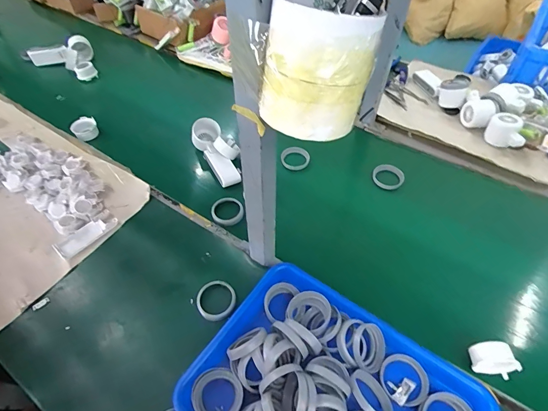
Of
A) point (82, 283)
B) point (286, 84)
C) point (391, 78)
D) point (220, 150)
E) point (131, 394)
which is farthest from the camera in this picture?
point (391, 78)

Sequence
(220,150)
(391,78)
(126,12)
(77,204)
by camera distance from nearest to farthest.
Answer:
(77,204) → (220,150) → (391,78) → (126,12)

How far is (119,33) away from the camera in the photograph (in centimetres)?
123.9

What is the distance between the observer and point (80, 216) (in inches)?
24.09

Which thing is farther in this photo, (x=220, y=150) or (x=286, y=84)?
(x=220, y=150)

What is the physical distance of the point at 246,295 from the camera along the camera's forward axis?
497 mm

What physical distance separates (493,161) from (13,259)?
945mm

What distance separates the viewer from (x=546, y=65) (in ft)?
2.847

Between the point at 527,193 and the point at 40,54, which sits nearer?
the point at 527,193

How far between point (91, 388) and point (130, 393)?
0.197ft

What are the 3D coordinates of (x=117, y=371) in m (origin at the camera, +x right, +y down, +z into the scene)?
(-0.222, 0.235, 0.471)

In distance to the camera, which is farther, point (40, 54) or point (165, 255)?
point (40, 54)

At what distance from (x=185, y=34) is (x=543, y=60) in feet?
3.238

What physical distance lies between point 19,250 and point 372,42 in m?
0.668

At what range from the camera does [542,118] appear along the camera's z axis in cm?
76.9

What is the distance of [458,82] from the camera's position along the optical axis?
0.813 m

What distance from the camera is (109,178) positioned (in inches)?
27.62

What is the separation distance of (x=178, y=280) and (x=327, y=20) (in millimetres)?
458

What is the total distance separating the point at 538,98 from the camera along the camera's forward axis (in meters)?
0.824

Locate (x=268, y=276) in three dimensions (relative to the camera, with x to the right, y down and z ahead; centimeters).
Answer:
(-0.8, 10.8, 51.3)

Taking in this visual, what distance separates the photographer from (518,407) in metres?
0.439

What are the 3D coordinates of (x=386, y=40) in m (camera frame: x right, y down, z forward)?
(0.211, -0.309, 0.632)

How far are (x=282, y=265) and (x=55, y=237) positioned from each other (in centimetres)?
41.4
